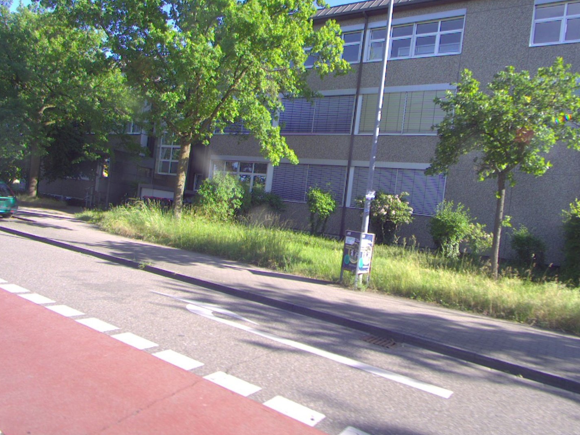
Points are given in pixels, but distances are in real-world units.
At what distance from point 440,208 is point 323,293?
1269 centimetres

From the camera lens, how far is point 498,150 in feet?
33.9

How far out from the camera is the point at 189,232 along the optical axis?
1403 centimetres

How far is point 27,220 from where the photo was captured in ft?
54.1

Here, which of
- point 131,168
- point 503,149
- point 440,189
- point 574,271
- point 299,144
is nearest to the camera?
point 503,149

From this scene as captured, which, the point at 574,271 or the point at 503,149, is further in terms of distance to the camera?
the point at 574,271

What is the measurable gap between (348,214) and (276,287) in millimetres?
13593

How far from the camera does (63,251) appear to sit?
10601mm

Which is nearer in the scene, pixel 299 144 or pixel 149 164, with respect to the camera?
pixel 299 144

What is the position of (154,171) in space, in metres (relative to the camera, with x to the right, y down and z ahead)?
(-9.80, -3.24, 29.83)

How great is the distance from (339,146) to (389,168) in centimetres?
317

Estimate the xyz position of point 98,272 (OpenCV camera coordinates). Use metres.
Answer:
(-3.84, 1.07, 8.32)

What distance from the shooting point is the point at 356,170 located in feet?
70.2

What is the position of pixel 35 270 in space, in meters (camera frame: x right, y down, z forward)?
(-4.68, 0.95, 7.66)

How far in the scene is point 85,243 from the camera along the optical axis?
11792 millimetres

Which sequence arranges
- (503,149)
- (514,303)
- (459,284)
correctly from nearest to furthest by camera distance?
(514,303) → (459,284) → (503,149)

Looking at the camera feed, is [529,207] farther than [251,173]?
No

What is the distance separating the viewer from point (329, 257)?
1185 cm

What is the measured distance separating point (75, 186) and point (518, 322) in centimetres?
3638

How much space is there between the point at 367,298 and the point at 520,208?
12272 mm

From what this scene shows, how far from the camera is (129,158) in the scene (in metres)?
28.1

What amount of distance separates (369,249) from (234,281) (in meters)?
3.22

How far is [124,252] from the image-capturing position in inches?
428
